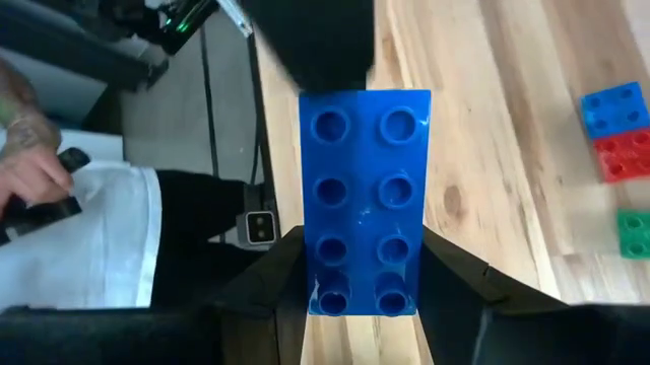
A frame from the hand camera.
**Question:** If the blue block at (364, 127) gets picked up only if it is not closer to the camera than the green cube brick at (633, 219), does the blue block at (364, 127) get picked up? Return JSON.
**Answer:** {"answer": "no"}

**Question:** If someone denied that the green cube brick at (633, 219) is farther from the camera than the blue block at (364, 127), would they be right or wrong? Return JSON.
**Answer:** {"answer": "wrong"}

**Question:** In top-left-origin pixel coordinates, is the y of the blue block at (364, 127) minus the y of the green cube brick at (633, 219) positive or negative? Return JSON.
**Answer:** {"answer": "negative"}

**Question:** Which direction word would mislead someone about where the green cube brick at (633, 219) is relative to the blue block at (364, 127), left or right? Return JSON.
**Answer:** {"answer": "left"}

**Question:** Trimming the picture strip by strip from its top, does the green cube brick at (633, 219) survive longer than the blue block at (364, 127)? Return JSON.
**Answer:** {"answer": "yes"}

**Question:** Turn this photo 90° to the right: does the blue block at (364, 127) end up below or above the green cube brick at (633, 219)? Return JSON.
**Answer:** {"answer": "above"}

